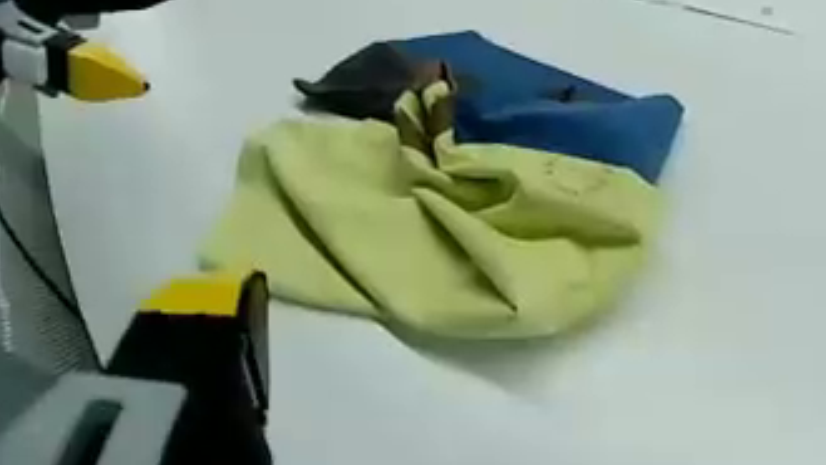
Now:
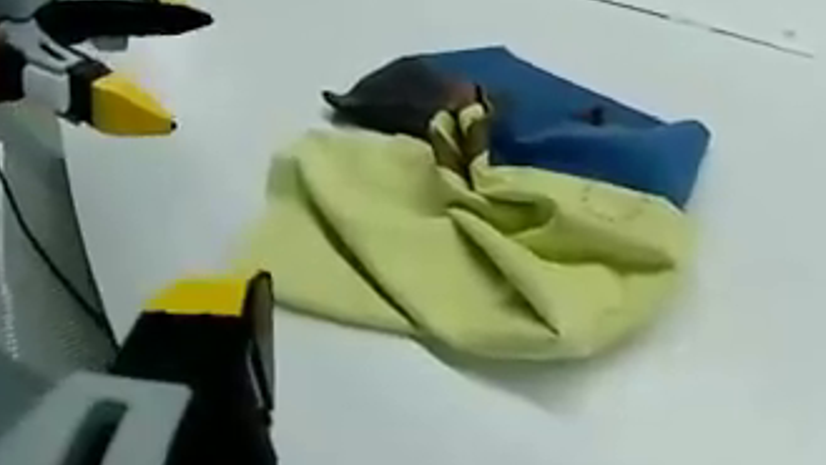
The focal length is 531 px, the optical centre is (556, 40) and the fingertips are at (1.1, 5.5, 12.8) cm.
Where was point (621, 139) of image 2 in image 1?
[588, 114]
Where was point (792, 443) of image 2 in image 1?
[775, 426]
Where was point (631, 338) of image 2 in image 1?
[597, 314]
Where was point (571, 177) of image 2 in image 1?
[536, 151]
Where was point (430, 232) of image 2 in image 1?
[395, 213]
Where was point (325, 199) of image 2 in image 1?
[293, 185]
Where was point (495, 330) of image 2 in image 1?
[457, 310]
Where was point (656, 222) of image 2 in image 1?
[621, 193]
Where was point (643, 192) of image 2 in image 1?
[608, 163]
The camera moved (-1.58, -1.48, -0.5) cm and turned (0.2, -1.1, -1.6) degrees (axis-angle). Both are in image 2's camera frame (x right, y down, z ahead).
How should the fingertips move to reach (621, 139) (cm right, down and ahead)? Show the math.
Match in image 1: (588, 114)
Lens distortion: small
Without the rotation = (588, 114) rotated by (-0.2, 1.1, 1.6) degrees = (596, 117)
Disparity in x = 596 − 621 = -25 px
Pixels from centre = 596 − 556 = 40 px
Depth = (focal length × move right − pixels from centre × move ahead) ÷ disparity = (531 × (-1.58) − 40 × (-0.5)) ÷ (-25) = (-838.98 − (-20)) ÷ (-25) = -818.98 ÷ (-25) = 32.8 cm
Right of the camera = (x − centre x) × depth ÷ focal length = (621 − 556) × 32.8 ÷ 531 = 4.0 cm
Down from the camera = (y − centre y) × depth ÷ focal length = (139 − 40) × 32.8 ÷ 531 = 6.1 cm
From the fingertips = (right, down, depth) − fingertips = (4.0, 6.1, 32.8) − (1.1, 5.5, 12.8) = (2.9, 0.6, 20.0) cm
Between the fingers? no
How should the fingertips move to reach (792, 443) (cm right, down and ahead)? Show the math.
Match in image 1: (775, 426)
Lens distortion: too large to triangulate
Depth by eye ≈ 16.7 cm
Right of the camera ≈ 10.4 cm
Down from the camera ≈ 17.8 cm
From the fingertips = (right, down, depth) − fingertips = (10.4, 17.8, 16.7) − (1.1, 5.5, 12.8) = (9.3, 12.3, 3.9) cm
Between the fingers? no
